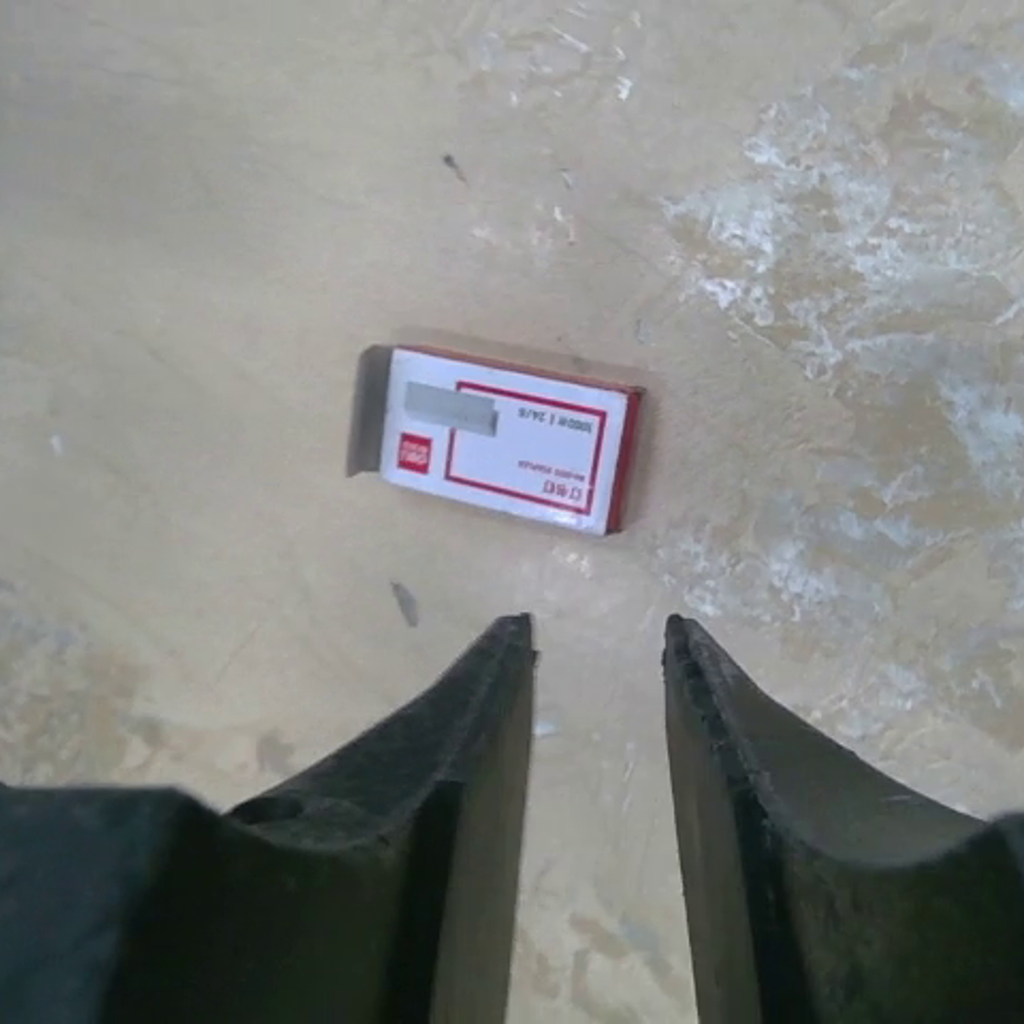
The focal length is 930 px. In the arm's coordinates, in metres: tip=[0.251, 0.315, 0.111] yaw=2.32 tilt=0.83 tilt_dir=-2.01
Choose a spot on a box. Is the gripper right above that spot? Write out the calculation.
Box: pixel (502, 436)
Spot straight below the gripper: (739, 606)
Error right in the image: about -0.057 m
Error up in the image: about 0.044 m
Image right, in the arm's axes = (cos(yaw), sin(yaw)) = (cos(2.32), sin(2.32)) = (-0.681, 0.732)
Image up, in the arm's axes = (-sin(yaw), cos(yaw)) = (-0.732, -0.681)
Move = error right * image right + error up * image up = -0.057 * (-0.681, 0.732) + 0.044 * (-0.732, -0.681) = (0.007, -0.072) m
Target = tip + move = (0.251, 0.315) + (0.007, -0.072) = (0.258, 0.243) m
Length of the move = sqrt(0.007^2 + (-0.072)^2) = 0.072 m
Lined up (within 0.02 m)? 0.072 >= 0.02, so no
